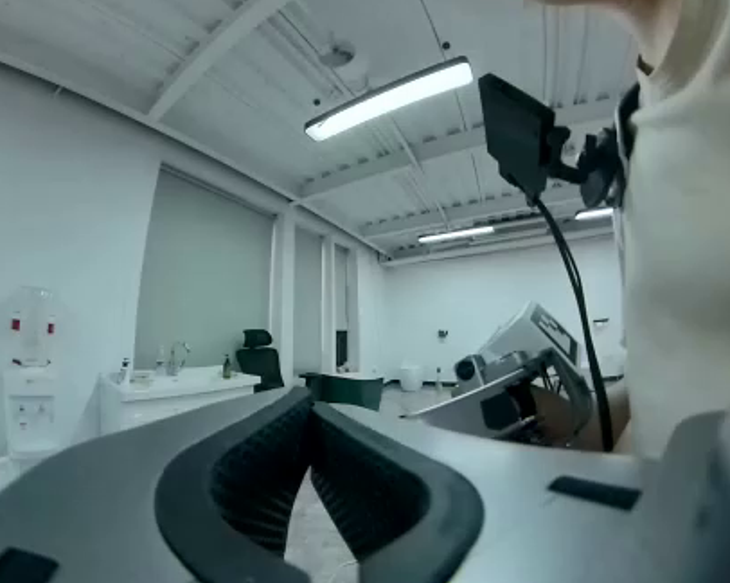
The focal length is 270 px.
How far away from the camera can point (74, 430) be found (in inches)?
40.17

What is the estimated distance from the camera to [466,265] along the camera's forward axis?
533.8 centimetres

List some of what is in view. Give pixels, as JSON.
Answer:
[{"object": "dispenser", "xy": [29, 373]}]

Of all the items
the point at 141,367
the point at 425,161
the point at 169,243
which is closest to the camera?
the point at 141,367

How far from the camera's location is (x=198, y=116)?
1.768m

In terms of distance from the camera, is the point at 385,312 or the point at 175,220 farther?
the point at 385,312

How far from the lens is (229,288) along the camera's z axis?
8.288 feet

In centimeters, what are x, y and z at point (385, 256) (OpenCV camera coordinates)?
(44.6, -73.6, 575.8)

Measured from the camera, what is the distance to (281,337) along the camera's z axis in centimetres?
298.5

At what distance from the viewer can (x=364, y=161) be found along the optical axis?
9.370 ft

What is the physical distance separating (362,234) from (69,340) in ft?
14.150

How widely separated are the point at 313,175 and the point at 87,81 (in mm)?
2465

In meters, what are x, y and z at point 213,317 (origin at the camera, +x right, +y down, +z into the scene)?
(-1.423, 0.267, 2.305)

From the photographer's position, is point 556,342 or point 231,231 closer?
point 556,342

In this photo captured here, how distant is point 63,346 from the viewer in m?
1.039

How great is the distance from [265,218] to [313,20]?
229.2 cm

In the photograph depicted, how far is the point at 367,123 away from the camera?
7.334 feet

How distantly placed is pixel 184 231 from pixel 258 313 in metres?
1.227
